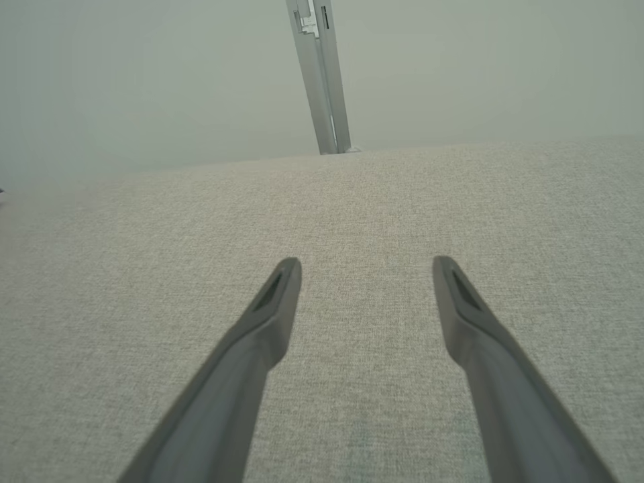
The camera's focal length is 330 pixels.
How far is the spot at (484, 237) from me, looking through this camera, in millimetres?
Looks like 227 mm.
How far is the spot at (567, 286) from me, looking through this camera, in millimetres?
Looks like 183 mm.
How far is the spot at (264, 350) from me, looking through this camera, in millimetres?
Looks like 80 mm.
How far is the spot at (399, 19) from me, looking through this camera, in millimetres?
Looks like 551 mm.
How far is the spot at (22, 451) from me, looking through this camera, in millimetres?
Looks like 180 mm.
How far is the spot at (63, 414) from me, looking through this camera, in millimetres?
Looks like 190 mm.
